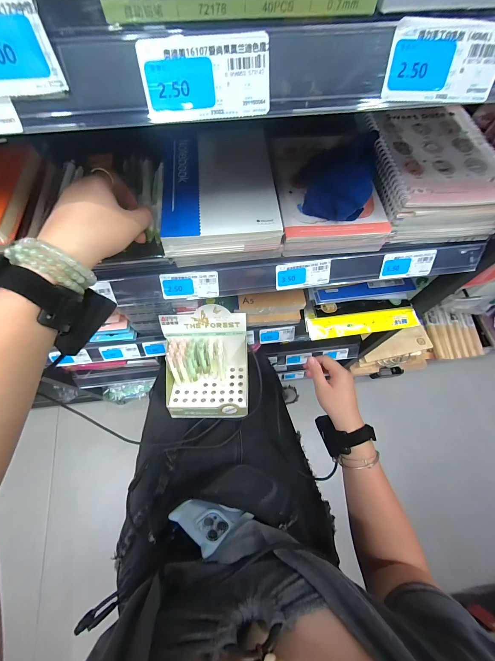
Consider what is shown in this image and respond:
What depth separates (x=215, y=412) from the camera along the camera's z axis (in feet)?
1.677

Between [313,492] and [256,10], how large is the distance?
601 mm

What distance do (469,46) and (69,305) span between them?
1.132 feet

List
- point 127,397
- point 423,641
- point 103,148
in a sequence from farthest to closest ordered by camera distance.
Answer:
1. point 127,397
2. point 103,148
3. point 423,641

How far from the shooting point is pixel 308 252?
14.21 inches

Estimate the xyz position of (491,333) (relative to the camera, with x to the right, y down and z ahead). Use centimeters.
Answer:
(95.8, 1.1, 103.2)

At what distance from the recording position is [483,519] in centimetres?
101.5

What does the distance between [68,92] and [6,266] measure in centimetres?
13.0

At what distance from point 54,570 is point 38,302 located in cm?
109.2

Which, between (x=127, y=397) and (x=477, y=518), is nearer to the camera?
(x=127, y=397)

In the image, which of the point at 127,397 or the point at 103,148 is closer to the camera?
the point at 103,148

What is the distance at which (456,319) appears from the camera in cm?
107.2

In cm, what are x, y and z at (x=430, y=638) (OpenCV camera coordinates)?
(14.2, 23.9, 20.2)

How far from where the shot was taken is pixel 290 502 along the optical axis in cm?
42.7

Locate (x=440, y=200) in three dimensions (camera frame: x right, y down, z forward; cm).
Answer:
(23.2, -15.6, 31.5)

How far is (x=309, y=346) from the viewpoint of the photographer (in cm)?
79.4

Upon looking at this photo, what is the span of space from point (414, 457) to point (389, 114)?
4.205ft

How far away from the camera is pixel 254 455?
48.6 centimetres

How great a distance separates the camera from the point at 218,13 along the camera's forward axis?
5.96 inches

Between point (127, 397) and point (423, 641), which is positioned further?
point (127, 397)

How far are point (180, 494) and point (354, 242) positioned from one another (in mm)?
487

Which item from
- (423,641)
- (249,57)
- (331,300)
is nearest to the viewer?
(249,57)

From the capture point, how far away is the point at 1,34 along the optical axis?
140mm
